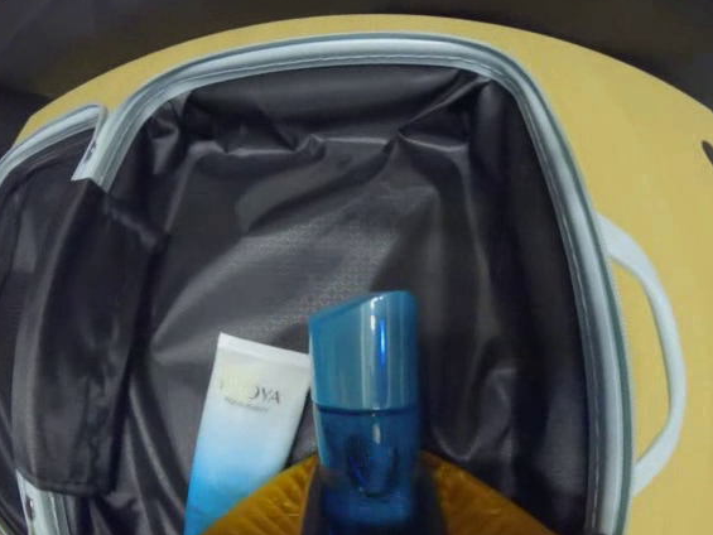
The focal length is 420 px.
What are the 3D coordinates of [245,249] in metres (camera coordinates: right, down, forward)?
(-0.061, -0.013, 0.224)

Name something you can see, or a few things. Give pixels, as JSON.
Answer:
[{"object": "blue bottle", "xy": [366, 388]}, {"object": "suitcase", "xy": [571, 247]}]

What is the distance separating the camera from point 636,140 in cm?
30.5

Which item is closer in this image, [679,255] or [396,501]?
[396,501]

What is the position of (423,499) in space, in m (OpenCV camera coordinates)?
(0.019, 0.073, 0.099)

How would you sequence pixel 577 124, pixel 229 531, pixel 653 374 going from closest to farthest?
pixel 229 531, pixel 653 374, pixel 577 124

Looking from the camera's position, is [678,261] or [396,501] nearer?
[396,501]

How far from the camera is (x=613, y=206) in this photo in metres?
0.270

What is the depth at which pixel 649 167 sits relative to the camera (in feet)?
0.954

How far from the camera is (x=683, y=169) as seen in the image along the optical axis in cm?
29.3

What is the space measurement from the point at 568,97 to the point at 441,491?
384 mm

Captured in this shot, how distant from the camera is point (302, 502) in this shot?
9.7 cm

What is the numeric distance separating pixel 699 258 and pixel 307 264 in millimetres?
304

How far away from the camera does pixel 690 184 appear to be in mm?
285

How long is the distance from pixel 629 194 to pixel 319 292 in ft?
0.842

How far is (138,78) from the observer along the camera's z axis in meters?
0.368

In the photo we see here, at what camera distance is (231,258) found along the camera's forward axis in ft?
0.727
